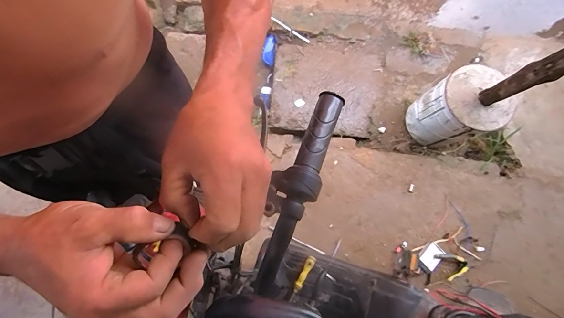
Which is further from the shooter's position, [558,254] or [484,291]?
[558,254]

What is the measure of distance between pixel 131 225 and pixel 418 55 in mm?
1921

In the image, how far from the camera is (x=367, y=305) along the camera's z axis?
98.7 cm

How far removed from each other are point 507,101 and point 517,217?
506mm

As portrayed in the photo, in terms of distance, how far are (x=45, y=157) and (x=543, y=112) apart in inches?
79.27

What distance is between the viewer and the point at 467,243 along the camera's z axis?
4.514ft

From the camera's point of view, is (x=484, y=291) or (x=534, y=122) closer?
(x=484, y=291)

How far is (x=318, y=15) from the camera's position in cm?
183.1

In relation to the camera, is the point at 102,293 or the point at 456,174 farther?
the point at 456,174

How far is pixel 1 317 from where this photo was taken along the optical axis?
3.861 ft

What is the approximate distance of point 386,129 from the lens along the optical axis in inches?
66.13

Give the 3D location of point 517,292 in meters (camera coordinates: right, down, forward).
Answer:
(0.979, 0.558, 1.357)

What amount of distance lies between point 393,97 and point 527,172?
2.310ft

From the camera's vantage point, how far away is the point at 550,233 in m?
1.451

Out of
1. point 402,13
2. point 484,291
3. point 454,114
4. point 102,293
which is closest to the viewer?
point 102,293

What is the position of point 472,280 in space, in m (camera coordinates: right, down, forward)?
(0.780, 0.500, 1.321)

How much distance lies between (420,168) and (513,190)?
16.65 inches

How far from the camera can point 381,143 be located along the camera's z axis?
1.650 m

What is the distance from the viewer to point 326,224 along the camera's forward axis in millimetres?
1343

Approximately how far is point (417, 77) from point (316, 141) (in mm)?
1626

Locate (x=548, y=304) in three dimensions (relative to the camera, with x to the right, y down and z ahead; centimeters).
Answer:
(110.7, 60.6, 136.1)

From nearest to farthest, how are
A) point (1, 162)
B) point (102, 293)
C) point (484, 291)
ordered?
1. point (102, 293)
2. point (1, 162)
3. point (484, 291)

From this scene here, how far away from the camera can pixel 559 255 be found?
1429mm
